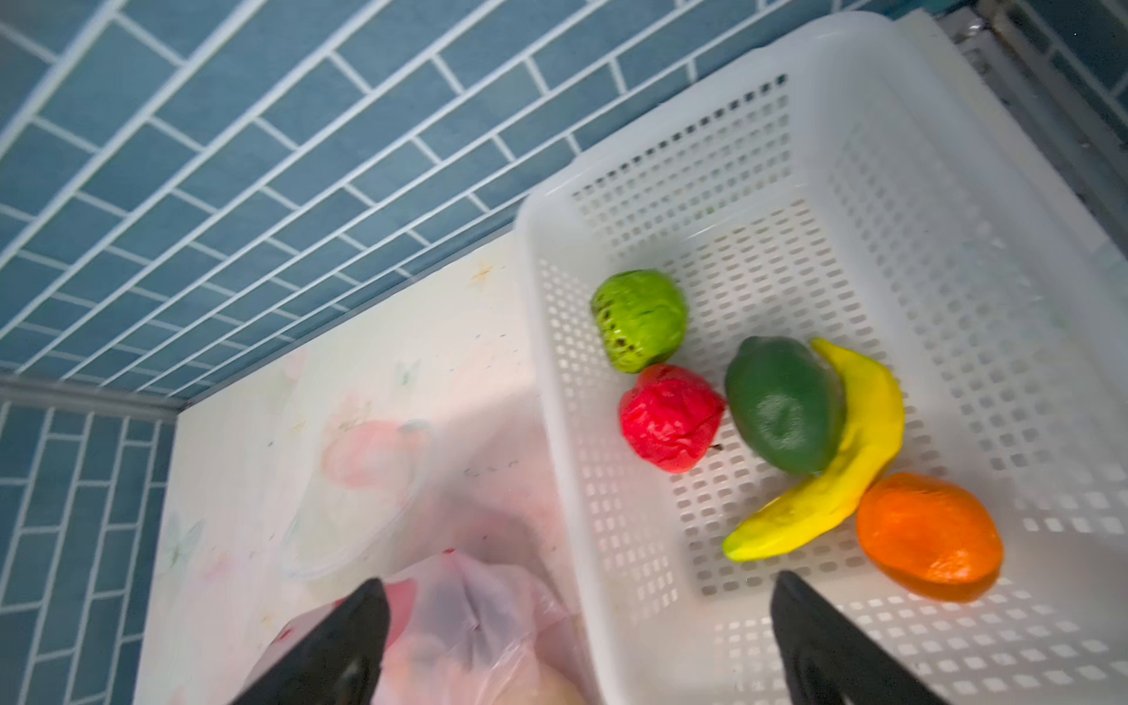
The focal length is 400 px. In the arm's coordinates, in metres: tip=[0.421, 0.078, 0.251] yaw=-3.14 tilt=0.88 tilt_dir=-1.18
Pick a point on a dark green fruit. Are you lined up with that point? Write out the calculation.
Dark green fruit: at (785, 405)
Spot straight below the gripper: (702, 537)
Offset right in the picture ≈ 0.064 m
Offset up in the picture ≈ 0.075 m
Picture right, in the arm's axes = (cos(yaw), sin(yaw)) = (cos(-3.14), sin(-3.14)) = (-1.000, -0.002)
Picture up, in the arm's axes = (-sin(yaw), cos(yaw)) = (0.002, -1.000)
Move = offset right * picture right + offset up * picture up = 0.064 * (-1.000, -0.002) + 0.075 * (0.002, -1.000) = (-0.064, -0.075) m
New position = tip + move = (0.421, 0.078) + (-0.064, -0.075) = (0.357, 0.003) m
Length of the move = sqrt((-0.064)^2 + (-0.075)^2) = 0.099 m
Lined up (within 0.02 m)? 0.099 >= 0.02, so no
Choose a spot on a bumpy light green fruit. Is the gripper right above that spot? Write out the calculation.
Bumpy light green fruit: at (640, 320)
Spot straight below the gripper: (702, 537)
Offset right in the picture ≈ -0.020 m
Offset up in the picture ≈ 0.140 m
Picture right, in the arm's axes = (cos(yaw), sin(yaw)) = (cos(-3.14), sin(-3.14)) = (-1.000, -0.002)
Picture up, in the arm's axes = (-sin(yaw), cos(yaw)) = (0.002, -1.000)
Move = offset right * picture right + offset up * picture up = -0.020 * (-1.000, -0.002) + 0.140 * (0.002, -1.000) = (0.020, -0.140) m
New position = tip + move = (0.421, 0.078) + (0.020, -0.140) = (0.441, -0.062) m
Length of the move = sqrt(0.020^2 + (-0.140)^2) = 0.141 m
Lined up (within 0.02 m)? 0.141 >= 0.02, so no
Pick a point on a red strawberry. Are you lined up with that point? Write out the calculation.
Red strawberry: at (670, 418)
Spot straight below the gripper: (702, 537)
Offset right in the picture ≈ -0.004 m
Offset up in the picture ≈ 0.071 m
Picture right, in the arm's axes = (cos(yaw), sin(yaw)) = (cos(-3.14), sin(-3.14)) = (-1.000, -0.002)
Picture up, in the arm's axes = (-sin(yaw), cos(yaw)) = (0.002, -1.000)
Move = offset right * picture right + offset up * picture up = -0.004 * (-1.000, -0.002) + 0.071 * (0.002, -1.000) = (0.004, -0.071) m
New position = tip + move = (0.421, 0.078) + (0.004, -0.071) = (0.425, 0.007) m
Length of the move = sqrt(0.004^2 + (-0.071)^2) = 0.071 m
Lined up (within 0.02 m)? 0.071 >= 0.02, so no
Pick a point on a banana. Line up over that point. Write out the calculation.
Banana: at (842, 465)
Spot straight below the gripper: (702, 537)
Offset right in the picture ≈ 0.093 m
Offset up in the picture ≈ 0.043 m
Picture right, in the arm's axes = (cos(yaw), sin(yaw)) = (cos(-3.14), sin(-3.14)) = (-1.000, -0.002)
Picture up, in the arm's axes = (-sin(yaw), cos(yaw)) = (0.002, -1.000)
Move = offset right * picture right + offset up * picture up = 0.093 * (-1.000, -0.002) + 0.043 * (0.002, -1.000) = (-0.093, -0.043) m
New position = tip + move = (0.421, 0.078) + (-0.093, -0.043) = (0.328, 0.035) m
Length of the move = sqrt((-0.093)^2 + (-0.043)^2) = 0.102 m
Lined up to begin with (within 0.02 m)? 0.102 >= 0.02, so no
